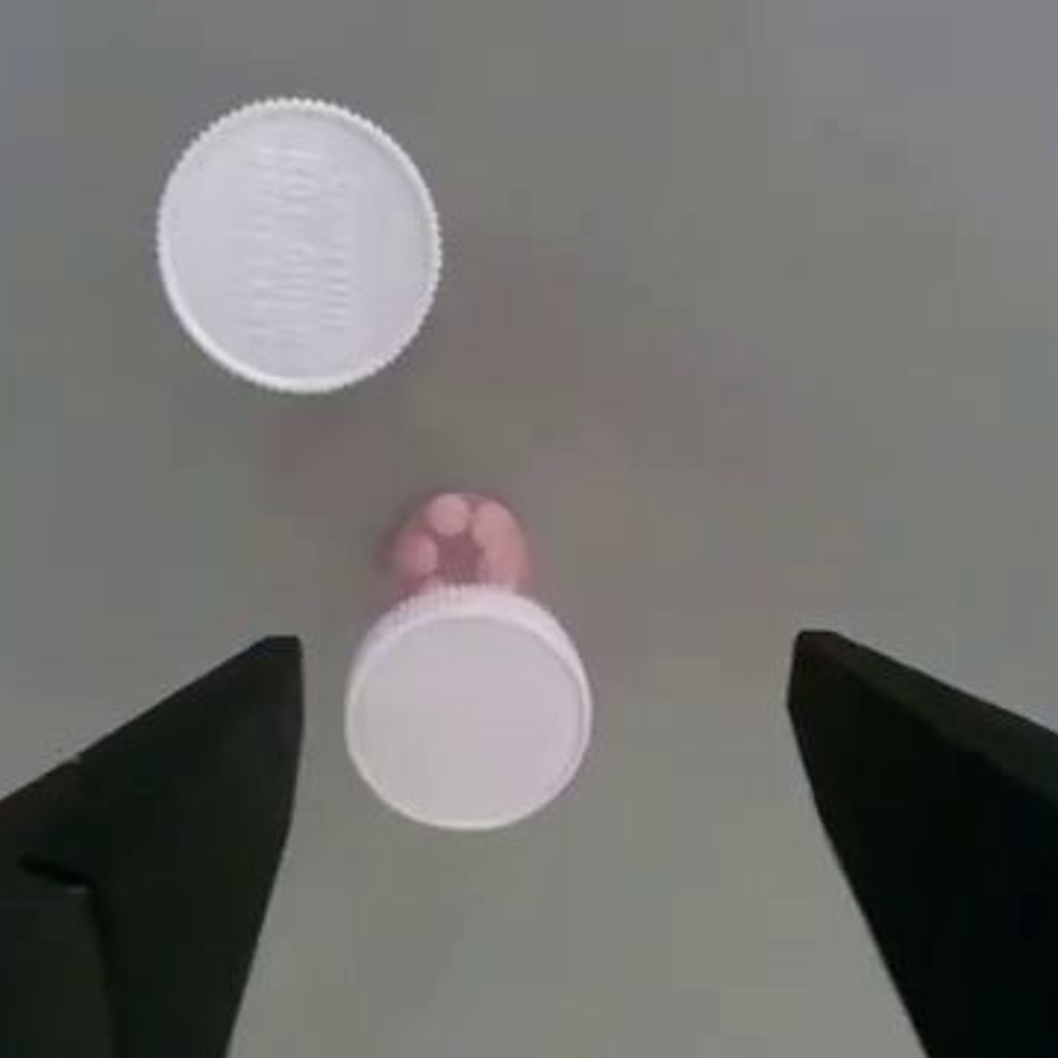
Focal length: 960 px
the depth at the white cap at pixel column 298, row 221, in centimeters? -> About 8.6 centimeters.
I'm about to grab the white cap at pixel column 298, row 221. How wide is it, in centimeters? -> 2.6 centimeters
